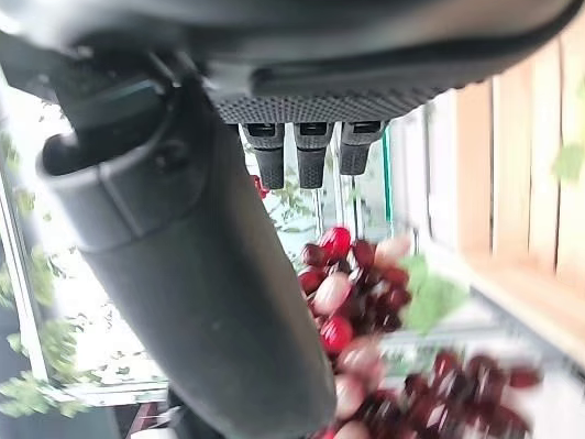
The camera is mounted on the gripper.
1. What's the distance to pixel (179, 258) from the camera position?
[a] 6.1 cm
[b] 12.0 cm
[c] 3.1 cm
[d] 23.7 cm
a
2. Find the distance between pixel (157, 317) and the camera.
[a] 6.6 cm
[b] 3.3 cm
a
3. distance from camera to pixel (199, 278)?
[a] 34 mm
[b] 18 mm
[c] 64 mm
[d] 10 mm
c
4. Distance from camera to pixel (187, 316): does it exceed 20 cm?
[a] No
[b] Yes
a
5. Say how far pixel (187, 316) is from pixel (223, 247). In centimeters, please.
1.7 cm.
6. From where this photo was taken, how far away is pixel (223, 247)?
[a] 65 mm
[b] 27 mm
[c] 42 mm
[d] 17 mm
a
